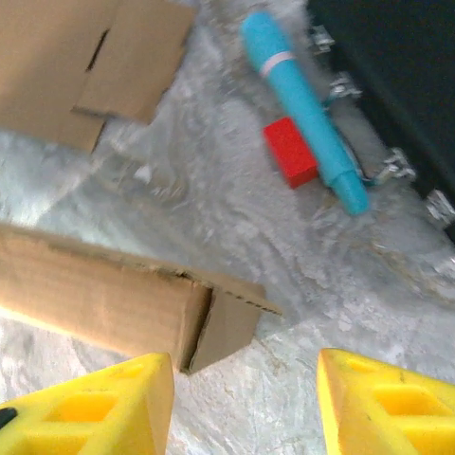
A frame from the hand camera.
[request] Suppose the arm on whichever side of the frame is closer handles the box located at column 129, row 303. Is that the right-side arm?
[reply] no
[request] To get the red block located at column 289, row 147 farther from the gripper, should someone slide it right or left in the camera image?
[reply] right
